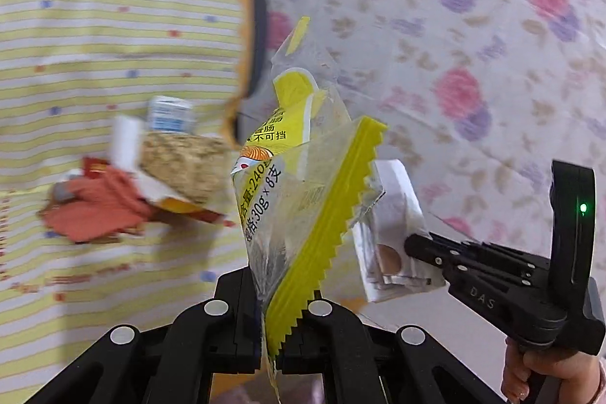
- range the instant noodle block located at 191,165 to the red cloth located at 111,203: 110 mm.
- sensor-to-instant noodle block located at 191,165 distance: 367 mm.
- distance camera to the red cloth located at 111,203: 307 mm.
